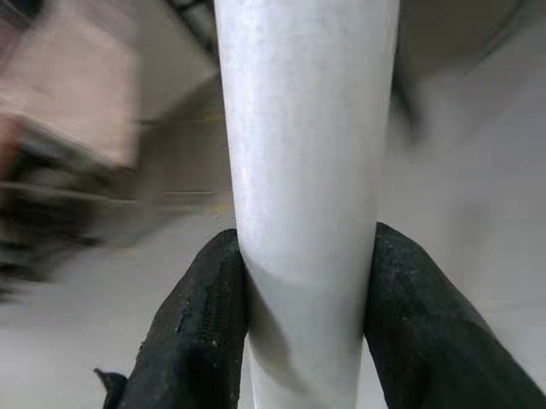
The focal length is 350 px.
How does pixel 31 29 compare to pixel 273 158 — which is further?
pixel 31 29

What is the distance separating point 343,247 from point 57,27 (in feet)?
3.28

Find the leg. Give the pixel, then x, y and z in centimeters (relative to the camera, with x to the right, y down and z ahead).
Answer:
(307, 169), at (0.6, -0.7, 6.3)

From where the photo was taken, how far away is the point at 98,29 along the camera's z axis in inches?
33.93

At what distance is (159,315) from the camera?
0.215 ft

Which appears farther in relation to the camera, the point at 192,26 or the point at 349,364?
the point at 192,26

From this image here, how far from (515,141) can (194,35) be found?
846mm

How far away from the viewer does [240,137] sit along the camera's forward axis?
0.07 metres

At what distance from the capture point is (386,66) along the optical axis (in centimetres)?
6.3

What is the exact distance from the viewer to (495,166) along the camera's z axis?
2.641ft

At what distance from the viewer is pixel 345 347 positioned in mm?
82

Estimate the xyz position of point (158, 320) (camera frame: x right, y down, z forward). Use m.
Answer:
(-0.022, 0.021, 0.064)

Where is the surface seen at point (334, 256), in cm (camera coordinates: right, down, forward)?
(1.2, 1.0, 7.0)

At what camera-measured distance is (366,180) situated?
6.7 centimetres

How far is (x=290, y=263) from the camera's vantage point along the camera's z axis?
0.230 feet

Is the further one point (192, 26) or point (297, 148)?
point (192, 26)

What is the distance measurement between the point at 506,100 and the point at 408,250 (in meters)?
0.96

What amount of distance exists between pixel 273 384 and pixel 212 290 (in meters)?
0.04
